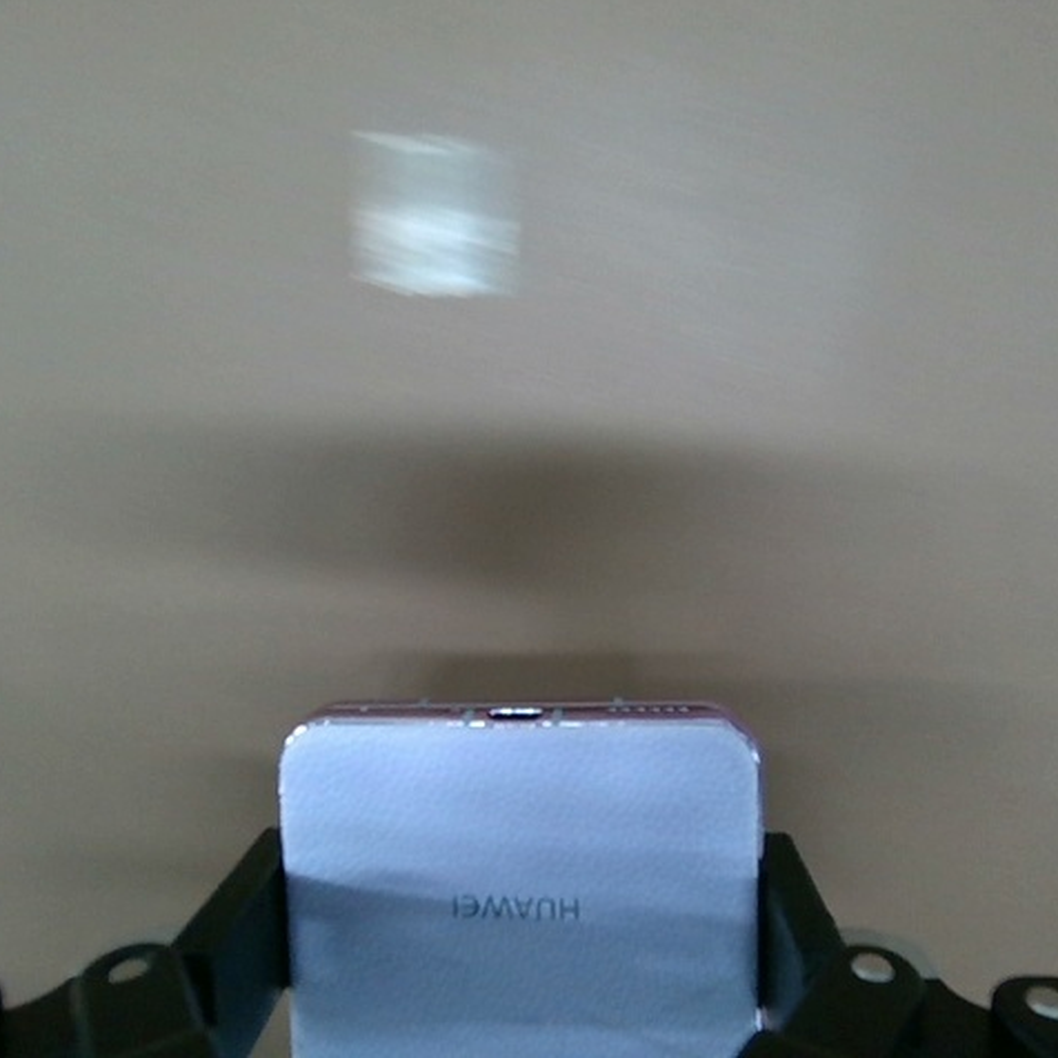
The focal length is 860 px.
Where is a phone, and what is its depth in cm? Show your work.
Pixel: (521, 879)
Opposite edges: (287, 879), (756, 879)
Span in the image = 756 - 287 = 469 px
Actual span ≈ 7.1 cm
Depth = focal length · actual span / span in the image = 860 · 7.1 / 469 = 13.0 cm
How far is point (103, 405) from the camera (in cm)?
18.6
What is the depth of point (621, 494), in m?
0.190
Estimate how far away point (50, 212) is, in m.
0.178
